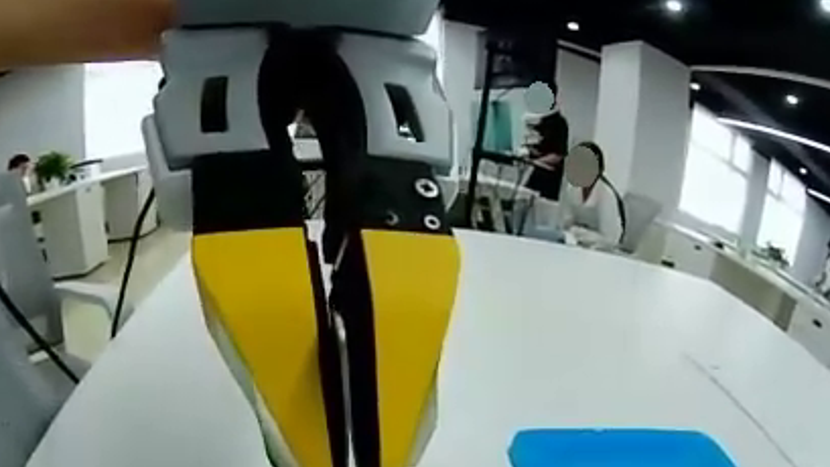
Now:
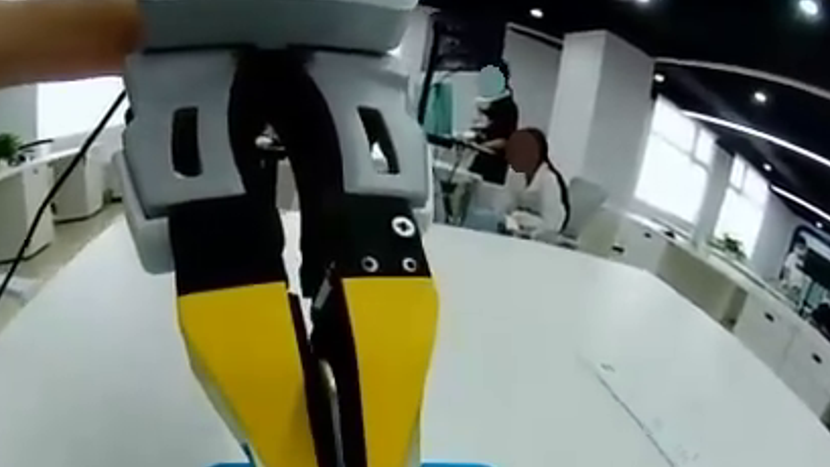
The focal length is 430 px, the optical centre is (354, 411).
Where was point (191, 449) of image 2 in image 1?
hidden
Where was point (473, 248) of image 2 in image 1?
[569, 261]
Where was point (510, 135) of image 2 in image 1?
[565, 151]
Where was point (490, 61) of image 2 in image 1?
[538, 78]
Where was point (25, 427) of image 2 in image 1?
[199, 416]
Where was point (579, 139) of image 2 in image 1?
[624, 151]
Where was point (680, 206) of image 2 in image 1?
[723, 216]
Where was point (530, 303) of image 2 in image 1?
[636, 312]
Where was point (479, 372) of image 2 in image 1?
[624, 371]
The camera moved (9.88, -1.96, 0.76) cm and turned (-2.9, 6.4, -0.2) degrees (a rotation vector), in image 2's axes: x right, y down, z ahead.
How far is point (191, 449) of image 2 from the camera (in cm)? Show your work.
In image 1: hidden, so can't triangulate
Estimated depth ≈ 23.3 cm
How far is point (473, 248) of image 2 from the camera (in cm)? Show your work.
In image 1: (569, 261)
Lens distortion: too large to triangulate
Estimated depth ≈ 64.6 cm
